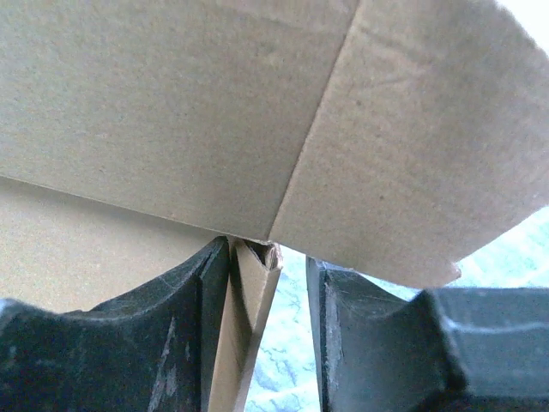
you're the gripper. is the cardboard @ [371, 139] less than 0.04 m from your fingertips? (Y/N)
N
